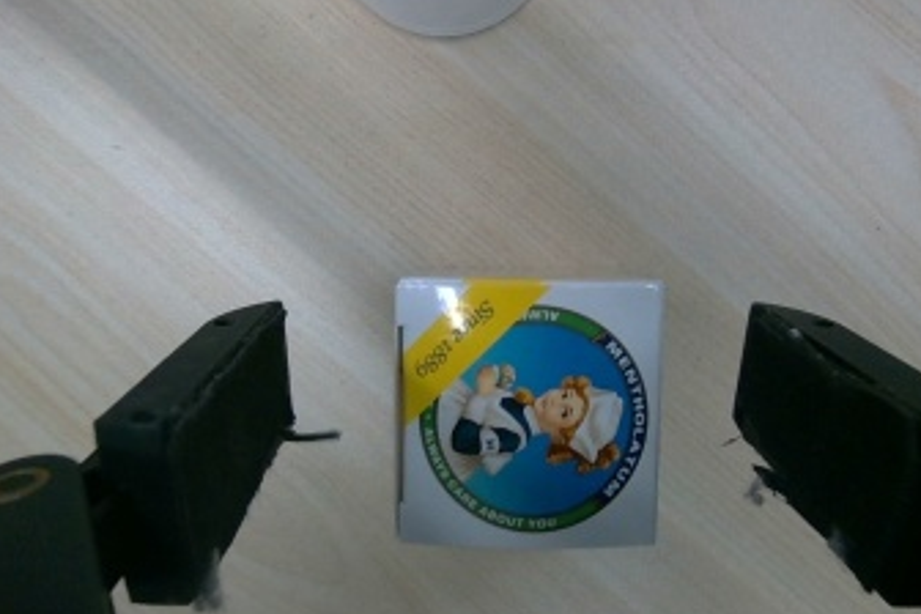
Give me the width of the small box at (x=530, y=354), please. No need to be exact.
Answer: 0.04 meters
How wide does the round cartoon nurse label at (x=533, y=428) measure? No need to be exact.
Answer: 0.04 meters
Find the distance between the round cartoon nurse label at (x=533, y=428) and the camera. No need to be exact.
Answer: 0.10 meters
